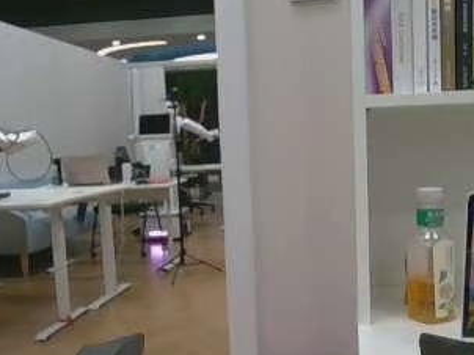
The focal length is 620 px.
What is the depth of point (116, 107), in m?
7.07
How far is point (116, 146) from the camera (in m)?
7.39
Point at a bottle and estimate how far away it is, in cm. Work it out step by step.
Location: (432, 250)
Opposite edges: (430, 187), (430, 322)
Size in the image = 322 − 187 = 135 px
Real size ≈ 20.1 cm
Depth = focal length × real size / size in the image = 620 × 20.1 / 135 = 92.3 cm
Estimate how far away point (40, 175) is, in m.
4.96
